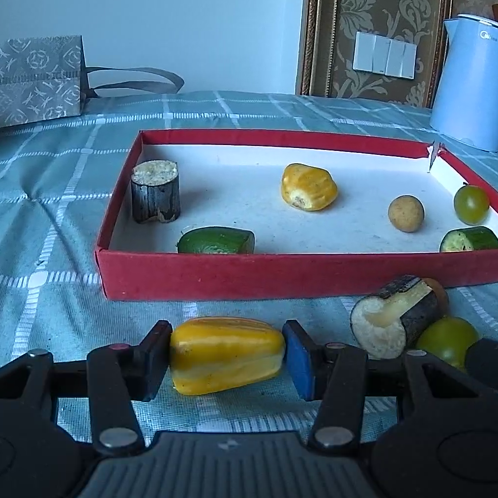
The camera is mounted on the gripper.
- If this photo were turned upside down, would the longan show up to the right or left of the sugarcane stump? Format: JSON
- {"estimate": "left"}
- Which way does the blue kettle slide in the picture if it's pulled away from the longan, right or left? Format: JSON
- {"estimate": "right"}
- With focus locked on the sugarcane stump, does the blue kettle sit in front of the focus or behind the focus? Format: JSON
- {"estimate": "behind the focus"}
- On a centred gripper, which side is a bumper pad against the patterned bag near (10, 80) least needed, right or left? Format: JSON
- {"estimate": "right"}
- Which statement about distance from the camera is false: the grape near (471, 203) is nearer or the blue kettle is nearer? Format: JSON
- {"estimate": "the blue kettle is nearer"}
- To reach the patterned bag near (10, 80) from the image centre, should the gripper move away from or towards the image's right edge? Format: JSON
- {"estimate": "away from"}
